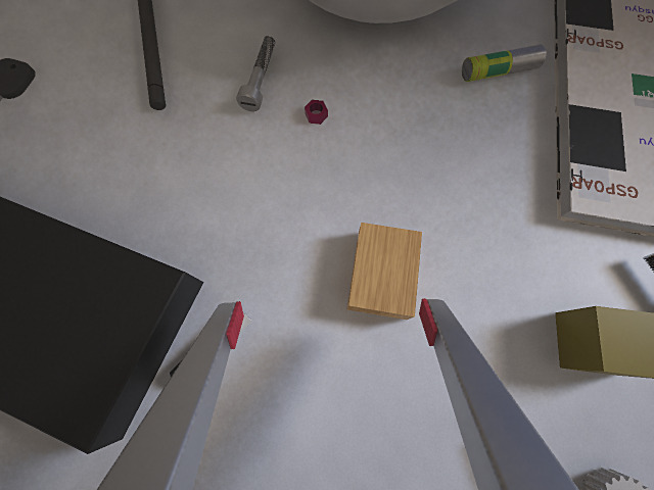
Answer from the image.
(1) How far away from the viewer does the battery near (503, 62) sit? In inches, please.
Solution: 8.2
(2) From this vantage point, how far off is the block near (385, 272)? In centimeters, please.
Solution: 16.3
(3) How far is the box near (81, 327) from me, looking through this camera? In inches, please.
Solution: 5.8
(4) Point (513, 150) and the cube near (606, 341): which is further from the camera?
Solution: point (513, 150)
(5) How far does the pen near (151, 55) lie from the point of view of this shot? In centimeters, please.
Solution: 21.6
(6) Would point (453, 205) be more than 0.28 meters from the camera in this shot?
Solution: No.
